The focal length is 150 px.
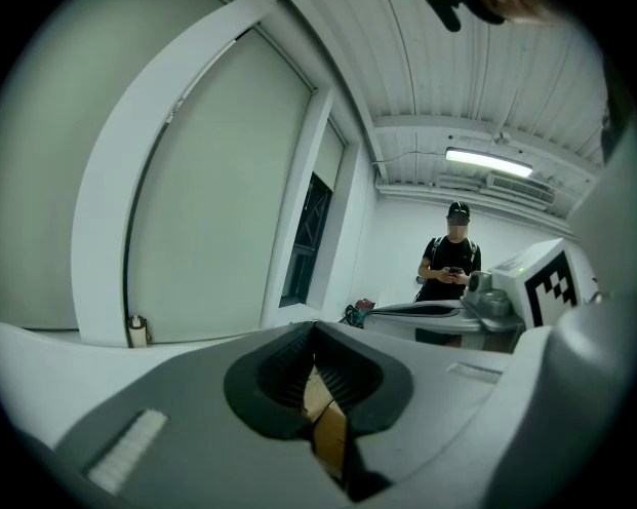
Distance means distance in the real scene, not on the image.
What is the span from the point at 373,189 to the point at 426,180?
42.96 inches

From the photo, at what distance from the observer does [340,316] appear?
2.434 metres

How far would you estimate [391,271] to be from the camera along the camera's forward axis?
2.737 metres

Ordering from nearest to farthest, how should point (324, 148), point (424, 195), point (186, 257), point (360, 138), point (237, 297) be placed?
point (186, 257), point (237, 297), point (324, 148), point (360, 138), point (424, 195)

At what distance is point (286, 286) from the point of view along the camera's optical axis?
1.861 m

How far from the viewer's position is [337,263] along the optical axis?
1.818 meters

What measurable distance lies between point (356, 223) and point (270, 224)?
136.0cm

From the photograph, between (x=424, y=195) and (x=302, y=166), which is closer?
(x=302, y=166)

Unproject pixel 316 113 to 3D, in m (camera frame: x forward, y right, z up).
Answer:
(0.993, -0.016, 1.155)

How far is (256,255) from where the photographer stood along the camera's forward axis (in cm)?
101.5

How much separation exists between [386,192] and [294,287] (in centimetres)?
235.6

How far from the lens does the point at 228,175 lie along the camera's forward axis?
0.718 meters

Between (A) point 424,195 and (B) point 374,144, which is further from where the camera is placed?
(A) point 424,195

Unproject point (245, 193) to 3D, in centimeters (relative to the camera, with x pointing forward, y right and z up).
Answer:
(83.9, -43.8, 36.6)

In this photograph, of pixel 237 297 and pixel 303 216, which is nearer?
pixel 237 297

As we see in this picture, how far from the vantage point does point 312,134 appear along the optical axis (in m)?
0.987

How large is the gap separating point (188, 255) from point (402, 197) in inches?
129.75

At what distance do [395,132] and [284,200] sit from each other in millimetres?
1920

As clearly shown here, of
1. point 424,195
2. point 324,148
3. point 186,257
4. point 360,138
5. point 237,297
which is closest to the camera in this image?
point 186,257

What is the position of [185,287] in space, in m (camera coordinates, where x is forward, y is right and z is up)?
(0.643, -0.685, -0.176)

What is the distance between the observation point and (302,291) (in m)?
1.870

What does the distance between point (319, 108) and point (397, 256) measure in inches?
102.05

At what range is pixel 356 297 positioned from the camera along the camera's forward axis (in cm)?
294.6
